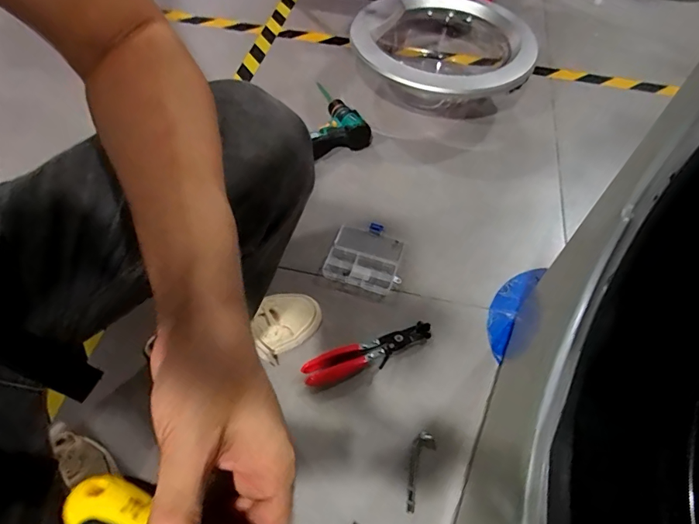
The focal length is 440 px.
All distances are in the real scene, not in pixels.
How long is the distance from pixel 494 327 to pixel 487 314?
2.5cm

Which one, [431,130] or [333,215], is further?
[431,130]

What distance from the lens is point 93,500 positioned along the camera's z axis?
0.190 m

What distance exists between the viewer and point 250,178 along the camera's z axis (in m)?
0.344

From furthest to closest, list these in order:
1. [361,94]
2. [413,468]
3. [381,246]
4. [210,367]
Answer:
[361,94], [381,246], [413,468], [210,367]

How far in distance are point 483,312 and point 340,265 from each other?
0.265 m

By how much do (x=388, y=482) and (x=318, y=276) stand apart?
1.154 feet

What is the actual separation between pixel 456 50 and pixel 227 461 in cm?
123.1

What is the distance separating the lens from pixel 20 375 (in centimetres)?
34.7

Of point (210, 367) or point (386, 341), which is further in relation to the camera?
point (386, 341)

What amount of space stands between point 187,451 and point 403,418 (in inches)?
20.43

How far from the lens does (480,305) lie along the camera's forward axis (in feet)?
2.520

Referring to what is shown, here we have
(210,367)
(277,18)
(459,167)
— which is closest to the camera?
(210,367)

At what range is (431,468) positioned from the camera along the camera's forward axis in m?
0.615

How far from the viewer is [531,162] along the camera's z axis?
1.011 meters

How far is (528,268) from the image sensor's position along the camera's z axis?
31.60 inches

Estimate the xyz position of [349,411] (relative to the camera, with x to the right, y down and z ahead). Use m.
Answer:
(-0.001, 0.228, 0.668)

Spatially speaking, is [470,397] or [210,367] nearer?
[210,367]

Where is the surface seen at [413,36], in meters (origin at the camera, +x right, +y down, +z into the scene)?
(0.172, -0.605, 1.183)

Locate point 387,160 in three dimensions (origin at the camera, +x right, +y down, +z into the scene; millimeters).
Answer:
(85, -223, 970)

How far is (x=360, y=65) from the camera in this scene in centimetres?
113.9

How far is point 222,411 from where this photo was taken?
0.640 ft

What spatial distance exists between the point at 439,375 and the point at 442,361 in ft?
0.080
